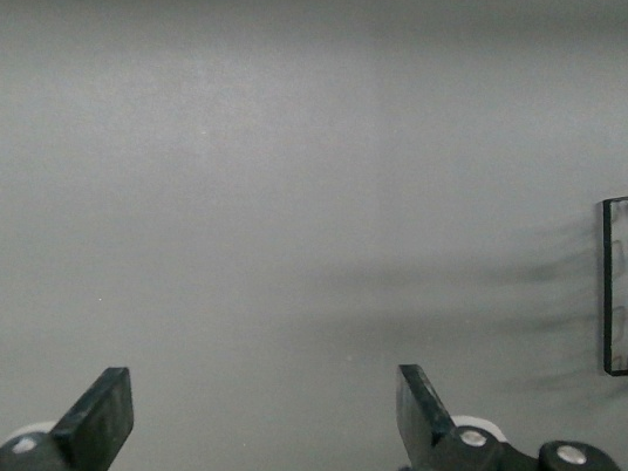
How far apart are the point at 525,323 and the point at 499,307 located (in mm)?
40

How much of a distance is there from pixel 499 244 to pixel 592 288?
0.132 m

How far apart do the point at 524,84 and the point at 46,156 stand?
1.929 feet

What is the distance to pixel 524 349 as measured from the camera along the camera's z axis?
59.3cm

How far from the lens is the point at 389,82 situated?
1.777 feet

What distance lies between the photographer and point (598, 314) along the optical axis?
23.21 inches

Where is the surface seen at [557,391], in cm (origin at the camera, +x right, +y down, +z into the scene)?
(31.4, 20.2, 60.3)

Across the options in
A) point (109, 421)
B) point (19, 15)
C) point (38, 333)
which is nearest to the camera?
point (109, 421)

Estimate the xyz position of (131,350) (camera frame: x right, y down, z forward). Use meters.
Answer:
(-0.236, 0.149, 0.580)

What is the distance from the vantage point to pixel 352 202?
1.839ft

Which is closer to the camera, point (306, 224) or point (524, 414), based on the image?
point (306, 224)

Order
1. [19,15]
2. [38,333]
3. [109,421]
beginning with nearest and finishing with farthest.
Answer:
[109,421], [19,15], [38,333]

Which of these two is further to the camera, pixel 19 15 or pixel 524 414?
pixel 524 414

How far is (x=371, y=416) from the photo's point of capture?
0.601 metres

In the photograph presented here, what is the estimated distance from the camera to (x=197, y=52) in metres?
0.530

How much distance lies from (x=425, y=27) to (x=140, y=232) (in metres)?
0.426

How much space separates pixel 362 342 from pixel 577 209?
1.025 ft

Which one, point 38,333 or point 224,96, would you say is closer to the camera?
point 224,96

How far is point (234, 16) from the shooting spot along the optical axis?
52.5 centimetres

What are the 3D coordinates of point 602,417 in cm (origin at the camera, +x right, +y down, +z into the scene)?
(37.5, 23.7, 60.9)

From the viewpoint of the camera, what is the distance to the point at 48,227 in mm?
554

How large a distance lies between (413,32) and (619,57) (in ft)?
0.810

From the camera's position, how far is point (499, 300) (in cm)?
58.4
